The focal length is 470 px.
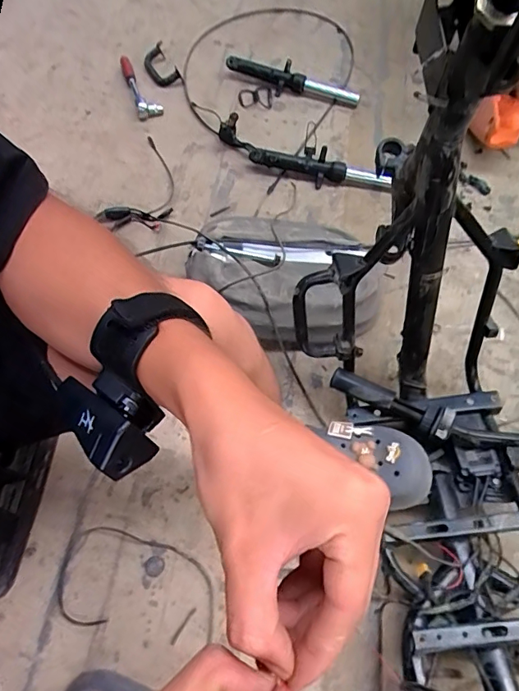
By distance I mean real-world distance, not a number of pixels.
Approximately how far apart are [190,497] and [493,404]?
0.482m

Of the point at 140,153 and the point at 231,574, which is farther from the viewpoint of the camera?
the point at 140,153

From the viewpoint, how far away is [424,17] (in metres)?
0.430

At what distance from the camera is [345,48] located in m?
1.126

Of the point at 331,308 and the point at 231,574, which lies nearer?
the point at 231,574

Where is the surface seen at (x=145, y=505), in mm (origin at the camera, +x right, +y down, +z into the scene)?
(-172, 241, 708)

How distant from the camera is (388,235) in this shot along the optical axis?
22.93 inches

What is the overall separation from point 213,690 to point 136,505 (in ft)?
1.838

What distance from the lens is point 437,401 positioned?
2.381 feet

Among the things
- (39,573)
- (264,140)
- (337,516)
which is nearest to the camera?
(337,516)

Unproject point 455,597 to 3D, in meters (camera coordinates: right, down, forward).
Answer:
(0.247, 0.317, 0.592)

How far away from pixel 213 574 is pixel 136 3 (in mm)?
1413

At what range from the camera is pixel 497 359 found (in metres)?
0.830

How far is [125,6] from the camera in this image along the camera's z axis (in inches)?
49.51

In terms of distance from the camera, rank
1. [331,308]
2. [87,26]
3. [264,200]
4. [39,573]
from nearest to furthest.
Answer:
1. [39,573]
2. [331,308]
3. [264,200]
4. [87,26]

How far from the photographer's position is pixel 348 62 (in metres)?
1.087

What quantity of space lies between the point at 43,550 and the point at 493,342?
81.2cm

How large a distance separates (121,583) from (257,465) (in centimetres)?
57.4

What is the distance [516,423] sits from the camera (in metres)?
0.774

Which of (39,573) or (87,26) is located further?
(87,26)

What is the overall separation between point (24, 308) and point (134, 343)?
108mm

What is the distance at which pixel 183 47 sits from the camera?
122.8 centimetres

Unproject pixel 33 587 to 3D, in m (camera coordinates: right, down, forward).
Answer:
(-0.317, 0.339, 0.658)
